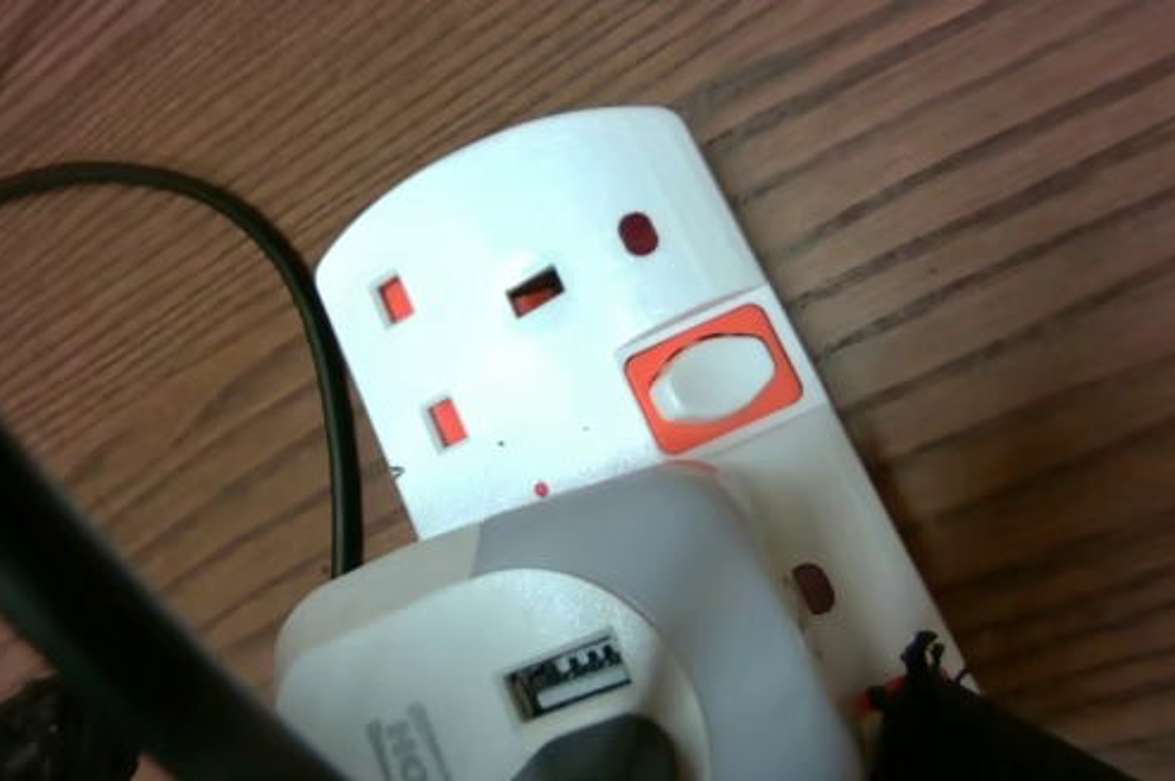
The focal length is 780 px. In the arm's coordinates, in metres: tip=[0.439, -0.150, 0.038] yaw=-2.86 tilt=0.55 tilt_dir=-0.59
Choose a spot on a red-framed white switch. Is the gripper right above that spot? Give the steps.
Red-framed white switch: at (716, 389)
Going straight down, the gripper lands at: (513, 708)
Offset right in the picture: about 0.021 m
Offset up in the picture: about 0.040 m
Picture right, in the arm's axes = (cos(yaw), sin(yaw)) = (cos(-2.86), sin(-2.86)) = (-0.961, -0.278)
Picture up, in the arm's axes = (-sin(yaw), cos(yaw)) = (0.278, -0.961)
Move = offset right * picture right + offset up * picture up = 0.021 * (-0.961, -0.278) + 0.040 * (0.278, -0.961) = (-0.009, -0.044) m
Goal = tip + move = (0.439, -0.150) + (-0.009, -0.044) = (0.430, -0.194) m
Length of the move = sqrt((-0.009)^2 + (-0.044)^2) = 0.045 m
Lined up (within 0.02 m)? 0.045 >= 0.02, so no
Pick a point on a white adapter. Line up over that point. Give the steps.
White adapter: at (570, 622)
Going straight down, the gripper lands at: (513, 708)
Offset right in the picture: about 0.010 m
Offset up in the picture: about 0.015 m
Picture right, in the arm's axes = (cos(yaw), sin(yaw)) = (cos(-2.86), sin(-2.86)) = (-0.961, -0.278)
Picture up, in the arm's axes = (-sin(yaw), cos(yaw)) = (0.278, -0.961)
Move = offset right * picture right + offset up * picture up = 0.010 * (-0.961, -0.278) + 0.015 * (0.278, -0.961) = (-0.005, -0.017) m
Goal = tip + move = (0.439, -0.150) + (-0.005, -0.017) = (0.434, -0.167) m
Length of the move = sqrt((-0.005)^2 + (-0.017)^2) = 0.018 m
Lined up already (within 0.02 m)? 0.018 < 0.02, so yes
